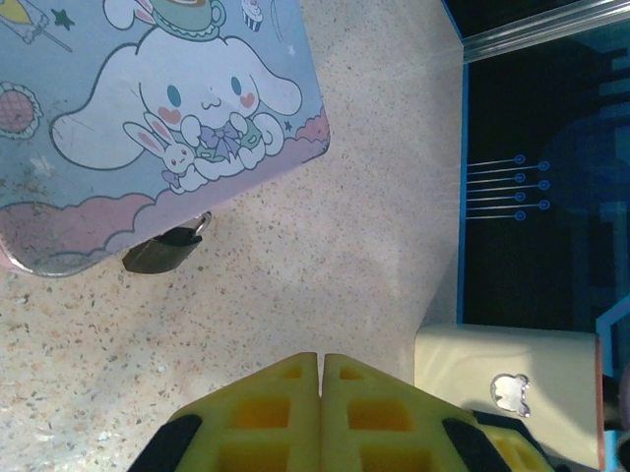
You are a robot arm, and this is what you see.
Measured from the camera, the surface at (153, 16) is 5.5 inches away.
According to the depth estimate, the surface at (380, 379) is 3.0 inches from the camera.
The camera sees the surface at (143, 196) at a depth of 5.3 inches.
